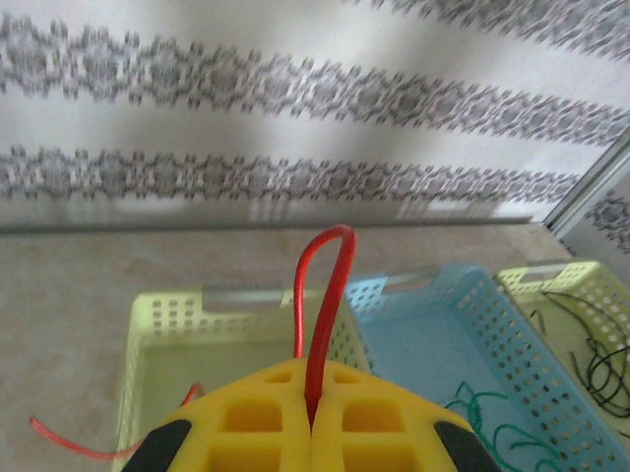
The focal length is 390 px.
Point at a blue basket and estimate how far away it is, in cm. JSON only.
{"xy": [438, 326], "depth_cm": 51.2}
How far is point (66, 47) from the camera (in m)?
0.354
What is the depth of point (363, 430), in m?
0.072
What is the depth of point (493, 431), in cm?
42.6
